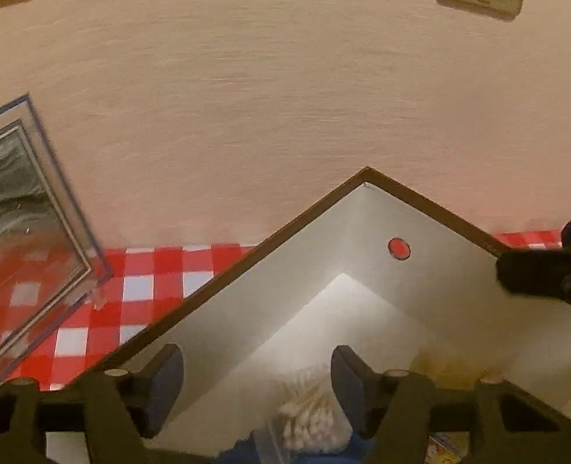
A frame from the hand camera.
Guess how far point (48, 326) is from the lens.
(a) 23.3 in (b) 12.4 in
(b)
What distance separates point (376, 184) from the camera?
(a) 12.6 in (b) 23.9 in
(a)
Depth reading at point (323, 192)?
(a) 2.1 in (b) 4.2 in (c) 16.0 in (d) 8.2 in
(c)
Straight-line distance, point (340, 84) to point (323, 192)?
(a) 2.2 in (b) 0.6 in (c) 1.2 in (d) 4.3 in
(d)
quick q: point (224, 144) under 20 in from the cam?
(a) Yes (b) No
(a)
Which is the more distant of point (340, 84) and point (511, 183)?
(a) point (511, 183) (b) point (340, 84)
(a)
